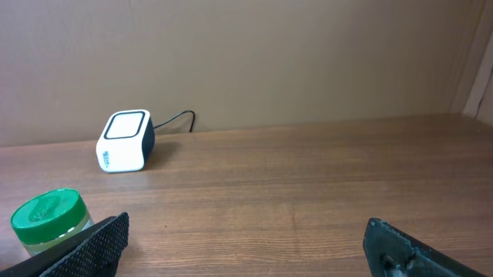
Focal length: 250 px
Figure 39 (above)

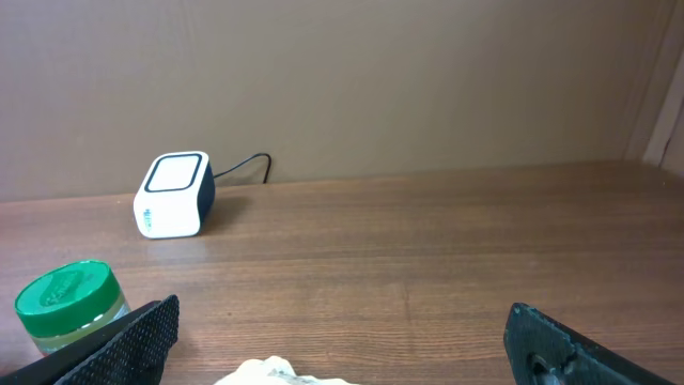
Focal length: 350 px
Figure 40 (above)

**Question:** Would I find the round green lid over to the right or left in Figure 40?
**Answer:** left

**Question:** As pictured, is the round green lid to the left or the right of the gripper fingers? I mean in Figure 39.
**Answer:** left

